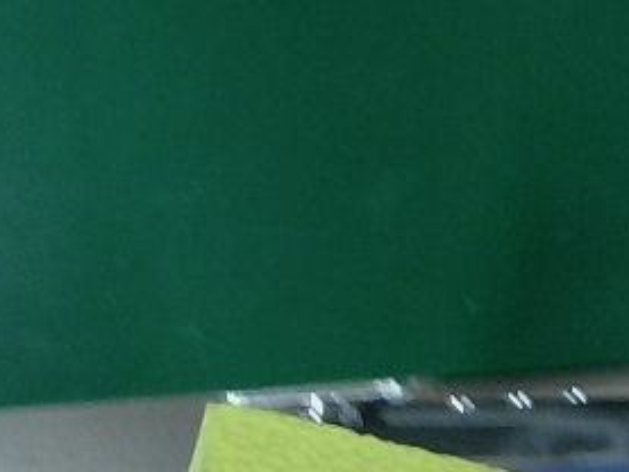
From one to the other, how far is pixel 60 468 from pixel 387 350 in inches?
5.61

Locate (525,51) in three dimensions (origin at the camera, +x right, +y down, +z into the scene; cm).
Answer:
(5.4, -4.8, 27.2)

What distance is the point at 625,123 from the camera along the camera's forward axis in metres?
0.273

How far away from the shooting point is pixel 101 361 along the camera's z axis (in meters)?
0.278

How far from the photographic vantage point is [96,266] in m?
0.274

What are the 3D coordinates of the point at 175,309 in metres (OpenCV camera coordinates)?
(-0.036, 0.019, 0.275)

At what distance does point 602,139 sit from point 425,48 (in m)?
0.052

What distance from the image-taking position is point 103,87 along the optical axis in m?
0.271

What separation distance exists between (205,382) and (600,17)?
14.0cm

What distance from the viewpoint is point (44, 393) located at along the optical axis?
28.1cm

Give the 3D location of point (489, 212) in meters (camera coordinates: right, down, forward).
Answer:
(0.046, -0.006, 0.276)

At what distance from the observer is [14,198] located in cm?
27.6

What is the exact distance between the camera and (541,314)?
27.9cm

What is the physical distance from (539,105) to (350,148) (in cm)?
5.0

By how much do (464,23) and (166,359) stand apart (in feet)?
0.385

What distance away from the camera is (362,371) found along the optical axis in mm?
280

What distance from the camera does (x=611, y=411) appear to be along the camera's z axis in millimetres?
322

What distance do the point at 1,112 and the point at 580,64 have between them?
0.151 meters
